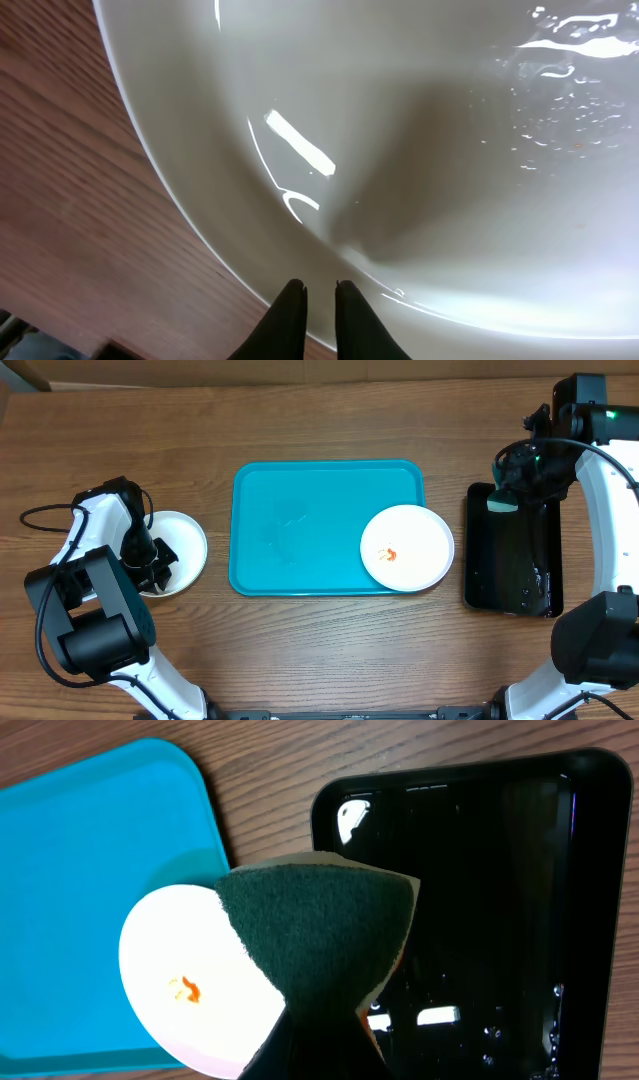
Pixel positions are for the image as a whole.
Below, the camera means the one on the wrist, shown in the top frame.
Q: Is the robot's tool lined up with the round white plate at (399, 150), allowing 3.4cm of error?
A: no
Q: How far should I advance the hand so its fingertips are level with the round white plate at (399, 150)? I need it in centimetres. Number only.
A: 1.1
